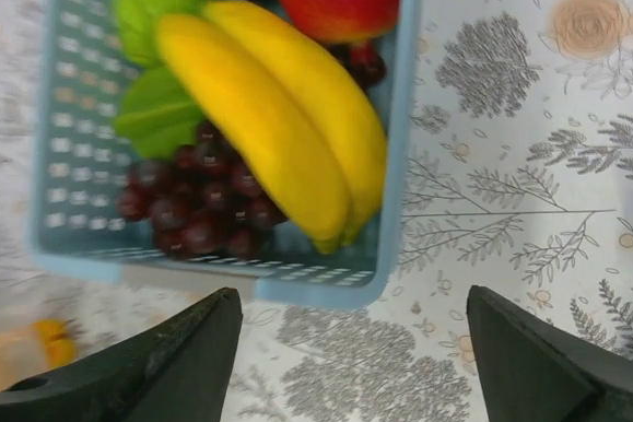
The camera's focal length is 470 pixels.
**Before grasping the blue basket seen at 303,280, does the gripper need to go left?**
Yes.

